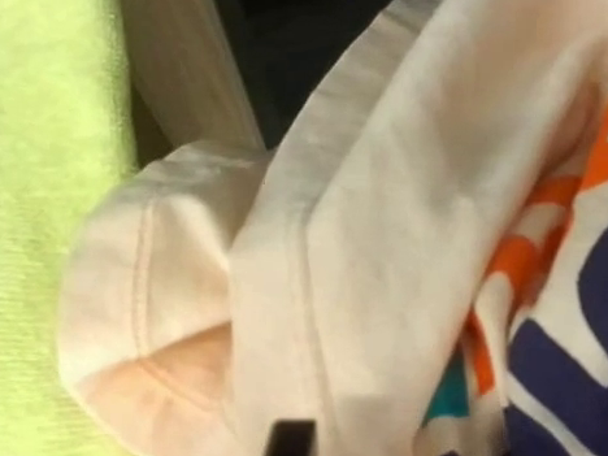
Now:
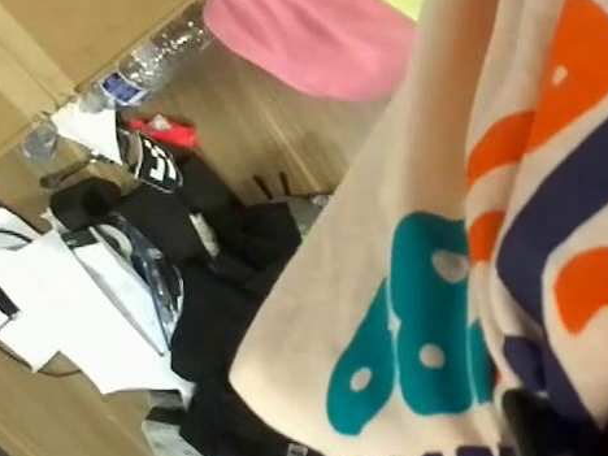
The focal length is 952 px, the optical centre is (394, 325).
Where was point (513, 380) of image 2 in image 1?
moved
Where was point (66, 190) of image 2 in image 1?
out of view
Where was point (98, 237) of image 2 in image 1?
out of view
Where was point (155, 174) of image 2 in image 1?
out of view
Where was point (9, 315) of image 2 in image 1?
out of view
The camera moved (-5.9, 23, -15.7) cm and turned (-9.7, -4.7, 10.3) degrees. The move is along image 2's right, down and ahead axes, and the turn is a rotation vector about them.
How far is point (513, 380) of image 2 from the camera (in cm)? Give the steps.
Same point in image 1: it moved, so can't triangulate
Depth by eye ≈ 16.5 cm
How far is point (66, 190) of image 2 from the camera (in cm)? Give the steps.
Same point in image 1: out of view, so can't triangulate
Depth by eye ≈ 115.9 cm
